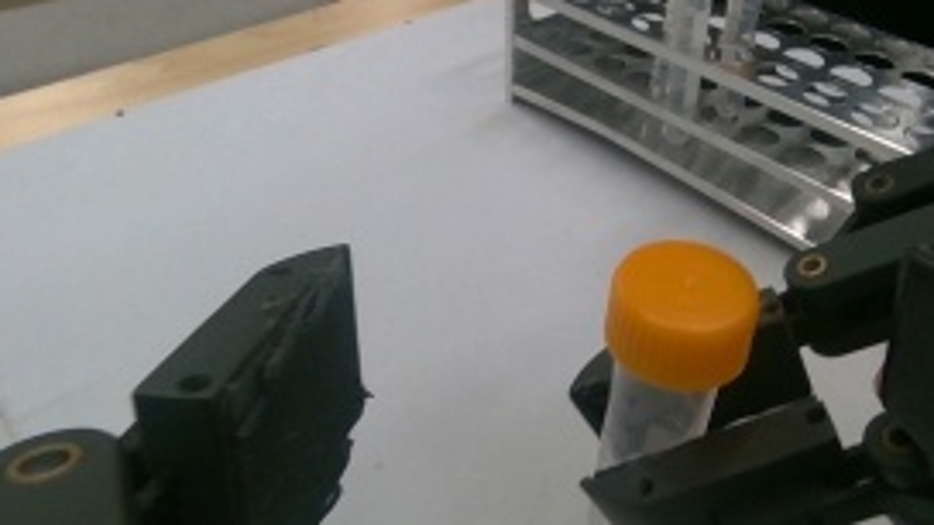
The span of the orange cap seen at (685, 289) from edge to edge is 0.020 meters.
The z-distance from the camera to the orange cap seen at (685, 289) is 0.103 meters.
